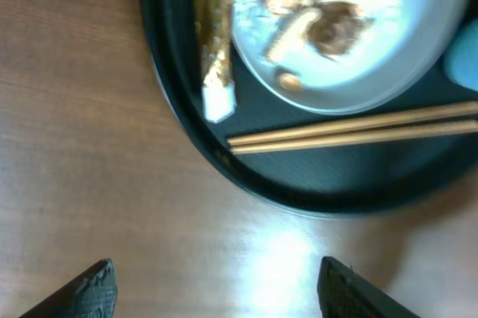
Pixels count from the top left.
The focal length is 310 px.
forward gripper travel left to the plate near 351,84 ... 19 centimetres.
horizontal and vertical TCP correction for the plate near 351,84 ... 11 centimetres right, 2 centimetres up.
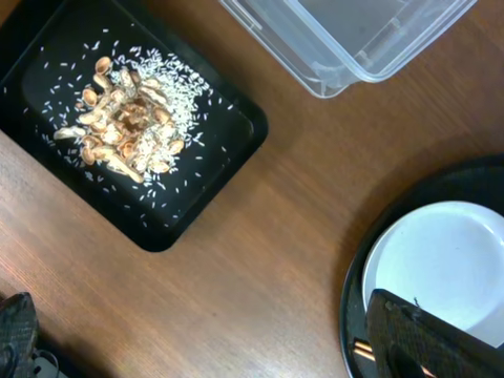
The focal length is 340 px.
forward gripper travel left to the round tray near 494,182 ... 27 centimetres.
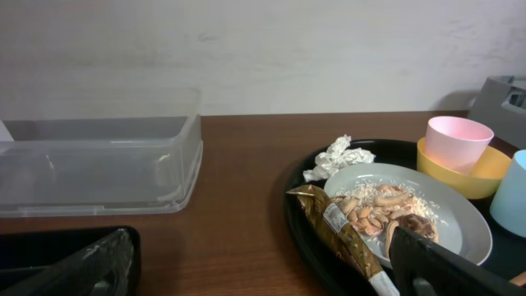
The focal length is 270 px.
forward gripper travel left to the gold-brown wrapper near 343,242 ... 13 centimetres.
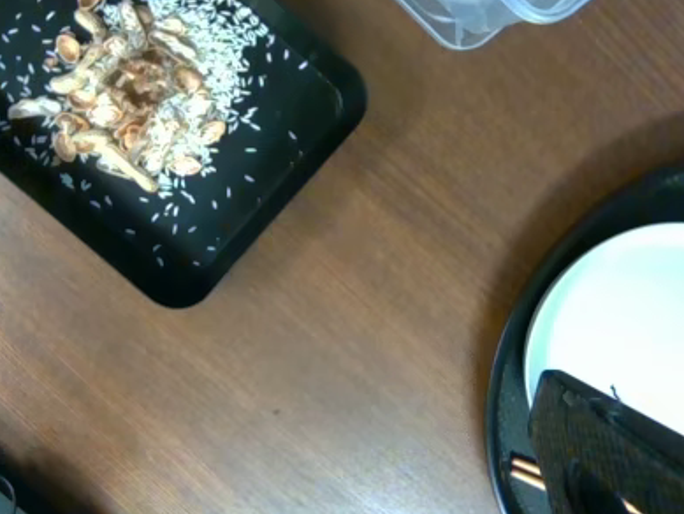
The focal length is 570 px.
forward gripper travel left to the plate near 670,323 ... 24 centimetres.
